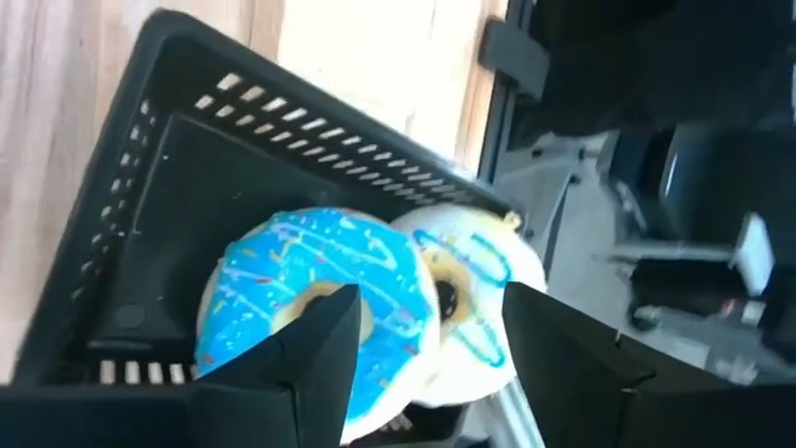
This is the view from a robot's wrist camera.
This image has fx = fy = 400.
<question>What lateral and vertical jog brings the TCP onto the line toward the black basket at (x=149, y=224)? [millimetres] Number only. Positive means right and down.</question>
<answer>(-99, -8)</answer>
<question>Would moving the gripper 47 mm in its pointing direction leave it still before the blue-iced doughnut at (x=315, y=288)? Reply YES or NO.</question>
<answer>NO</answer>
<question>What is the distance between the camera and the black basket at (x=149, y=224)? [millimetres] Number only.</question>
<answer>142</answer>
